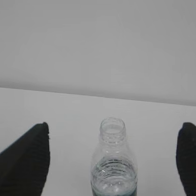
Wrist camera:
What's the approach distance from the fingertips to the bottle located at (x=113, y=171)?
127 millimeters

